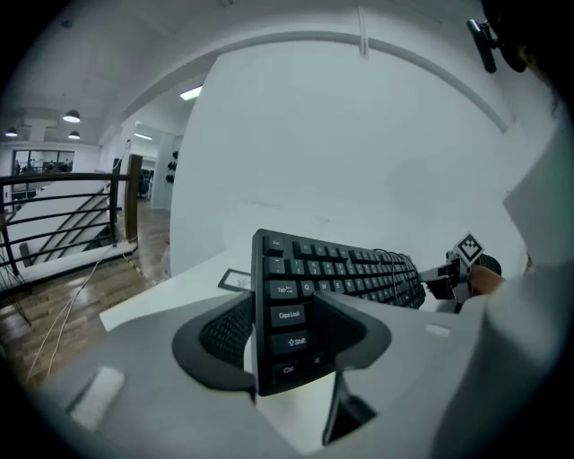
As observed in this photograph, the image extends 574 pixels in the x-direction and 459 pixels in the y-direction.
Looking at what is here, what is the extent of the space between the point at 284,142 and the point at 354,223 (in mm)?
471

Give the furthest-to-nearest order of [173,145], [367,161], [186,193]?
[173,145], [186,193], [367,161]

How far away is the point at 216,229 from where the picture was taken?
72.0cm

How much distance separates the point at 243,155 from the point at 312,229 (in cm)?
49.2

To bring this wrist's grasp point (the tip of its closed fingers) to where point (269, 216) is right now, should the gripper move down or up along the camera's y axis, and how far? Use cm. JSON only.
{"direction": "up", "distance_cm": 10.3}

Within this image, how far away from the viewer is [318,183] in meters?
0.55

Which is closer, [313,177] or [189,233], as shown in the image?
[313,177]

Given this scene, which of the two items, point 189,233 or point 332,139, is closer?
point 332,139

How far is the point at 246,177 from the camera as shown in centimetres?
62.8

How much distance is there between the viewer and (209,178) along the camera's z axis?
68.9 cm

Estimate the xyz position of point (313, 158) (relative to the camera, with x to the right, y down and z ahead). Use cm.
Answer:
(12.5, -29.5, 53.4)

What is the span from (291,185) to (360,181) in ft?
0.97

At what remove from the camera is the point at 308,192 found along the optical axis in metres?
0.56

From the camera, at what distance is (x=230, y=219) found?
2.246 ft

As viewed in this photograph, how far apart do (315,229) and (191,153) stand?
0.88 m

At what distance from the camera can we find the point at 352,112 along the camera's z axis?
451 mm

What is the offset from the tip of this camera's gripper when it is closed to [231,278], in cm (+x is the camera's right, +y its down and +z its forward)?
(-20.3, 13.9, 36.0)

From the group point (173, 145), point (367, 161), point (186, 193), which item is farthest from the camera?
point (173, 145)

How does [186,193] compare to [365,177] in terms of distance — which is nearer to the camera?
[365,177]

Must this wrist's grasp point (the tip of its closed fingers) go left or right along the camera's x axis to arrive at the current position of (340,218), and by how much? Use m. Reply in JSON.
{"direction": "right", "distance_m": 0.229}

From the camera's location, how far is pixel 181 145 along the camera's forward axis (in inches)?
28.34

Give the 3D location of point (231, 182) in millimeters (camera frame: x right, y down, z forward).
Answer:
(-269, -231, 653)

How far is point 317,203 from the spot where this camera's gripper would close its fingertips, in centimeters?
49.4

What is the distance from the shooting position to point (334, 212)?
1.795ft

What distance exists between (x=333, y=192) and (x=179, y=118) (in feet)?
14.65

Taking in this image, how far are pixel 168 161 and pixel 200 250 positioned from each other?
4200 millimetres

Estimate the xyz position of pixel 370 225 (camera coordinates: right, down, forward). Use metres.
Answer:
(0.365, -0.007, 0.513)
